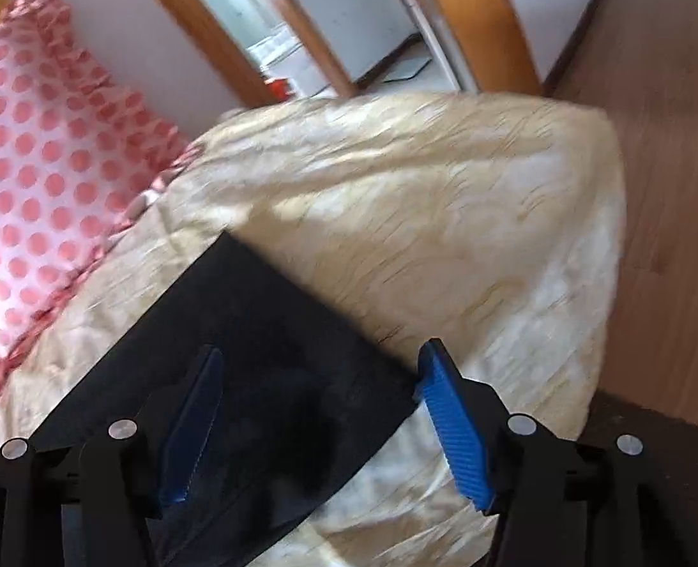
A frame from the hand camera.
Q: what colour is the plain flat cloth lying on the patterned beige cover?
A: The cloth is black.
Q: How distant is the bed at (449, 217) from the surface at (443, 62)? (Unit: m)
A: The surface at (443, 62) and the bed at (449, 217) are 1.496 m apart.
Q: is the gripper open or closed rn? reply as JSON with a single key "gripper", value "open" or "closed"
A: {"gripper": "open"}
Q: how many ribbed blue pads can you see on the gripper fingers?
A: two blue pads
